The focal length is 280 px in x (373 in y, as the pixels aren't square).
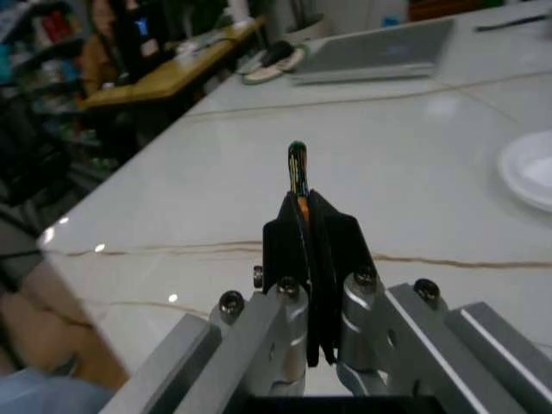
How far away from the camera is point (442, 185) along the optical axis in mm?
314

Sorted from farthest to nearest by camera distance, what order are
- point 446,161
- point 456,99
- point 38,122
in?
point 38,122
point 456,99
point 446,161

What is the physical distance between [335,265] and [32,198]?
3.13 m

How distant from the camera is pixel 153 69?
1655 mm

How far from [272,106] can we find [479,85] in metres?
0.38

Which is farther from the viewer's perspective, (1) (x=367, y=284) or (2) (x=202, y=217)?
(2) (x=202, y=217)

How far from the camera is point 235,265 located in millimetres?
346

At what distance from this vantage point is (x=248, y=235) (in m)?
0.37

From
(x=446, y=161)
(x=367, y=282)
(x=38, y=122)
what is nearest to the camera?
(x=367, y=282)

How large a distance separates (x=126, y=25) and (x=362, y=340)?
5.923ft

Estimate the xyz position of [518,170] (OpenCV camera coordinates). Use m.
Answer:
(0.257, -0.029, 0.289)

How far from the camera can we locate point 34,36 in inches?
93.13

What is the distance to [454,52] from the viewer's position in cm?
50.8

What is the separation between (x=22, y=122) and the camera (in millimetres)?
2600

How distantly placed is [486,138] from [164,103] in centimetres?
124.2

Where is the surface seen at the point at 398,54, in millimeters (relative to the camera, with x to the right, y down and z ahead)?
(241, -221, 537)

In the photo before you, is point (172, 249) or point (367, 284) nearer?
point (367, 284)

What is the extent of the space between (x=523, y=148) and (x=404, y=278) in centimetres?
18.9

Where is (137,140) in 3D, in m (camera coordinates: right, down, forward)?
(-0.995, -0.368, 2.032)

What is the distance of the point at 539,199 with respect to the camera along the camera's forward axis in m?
0.26

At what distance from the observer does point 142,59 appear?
63.05 inches

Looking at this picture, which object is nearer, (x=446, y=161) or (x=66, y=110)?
(x=446, y=161)

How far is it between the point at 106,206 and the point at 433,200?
1.961 ft
